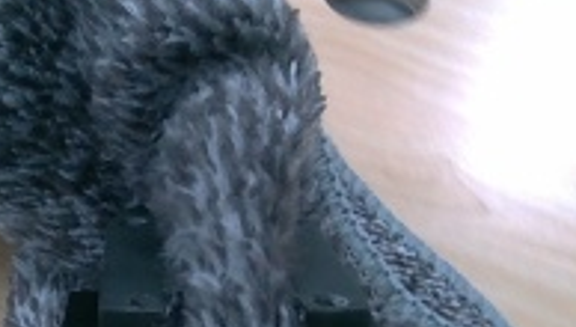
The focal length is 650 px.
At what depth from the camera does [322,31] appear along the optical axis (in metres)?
0.309

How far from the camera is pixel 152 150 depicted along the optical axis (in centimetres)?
9.5

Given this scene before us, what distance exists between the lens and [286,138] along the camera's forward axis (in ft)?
0.288

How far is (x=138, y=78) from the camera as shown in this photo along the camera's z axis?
3.59 inches

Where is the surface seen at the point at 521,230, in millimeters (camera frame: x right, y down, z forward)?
(80, 25, 249)

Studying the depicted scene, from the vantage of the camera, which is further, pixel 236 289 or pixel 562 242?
pixel 562 242

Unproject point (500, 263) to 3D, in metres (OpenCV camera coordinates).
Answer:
(0.071, 0.035, 0.238)

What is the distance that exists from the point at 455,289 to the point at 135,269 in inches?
3.19

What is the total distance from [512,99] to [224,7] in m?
0.225

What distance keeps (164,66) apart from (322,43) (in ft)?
0.717

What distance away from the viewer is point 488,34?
31.8cm

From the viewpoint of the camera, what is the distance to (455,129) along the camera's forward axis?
0.909 feet

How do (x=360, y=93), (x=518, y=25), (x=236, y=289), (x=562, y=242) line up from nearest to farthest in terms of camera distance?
(x=236, y=289), (x=562, y=242), (x=360, y=93), (x=518, y=25)

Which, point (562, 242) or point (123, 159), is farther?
point (562, 242)

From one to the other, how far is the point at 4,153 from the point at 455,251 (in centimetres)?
17.5

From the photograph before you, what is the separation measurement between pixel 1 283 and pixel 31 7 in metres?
0.139

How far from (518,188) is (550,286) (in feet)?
0.135

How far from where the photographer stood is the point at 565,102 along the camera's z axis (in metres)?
0.294

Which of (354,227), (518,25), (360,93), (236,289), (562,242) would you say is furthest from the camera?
(518,25)

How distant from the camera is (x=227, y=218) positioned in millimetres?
82

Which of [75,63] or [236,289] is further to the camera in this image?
[75,63]

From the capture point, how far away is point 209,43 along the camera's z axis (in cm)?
9.0

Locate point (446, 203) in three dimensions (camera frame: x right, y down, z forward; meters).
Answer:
(0.056, 0.015, 0.253)
